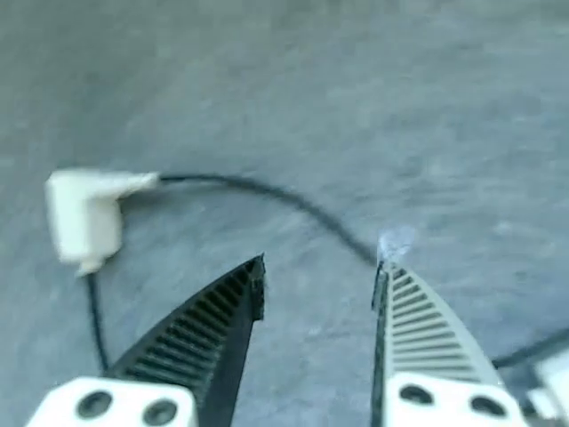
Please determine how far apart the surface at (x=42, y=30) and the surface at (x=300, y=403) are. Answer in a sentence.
Between the surface at (x=42, y=30) and the surface at (x=300, y=403), the distance is 0.272 m.
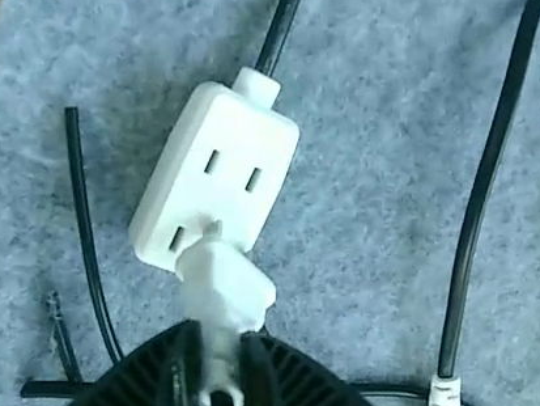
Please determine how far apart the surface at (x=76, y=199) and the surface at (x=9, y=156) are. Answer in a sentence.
Between the surface at (x=76, y=199) and the surface at (x=9, y=156), the distance is 0.019 m.
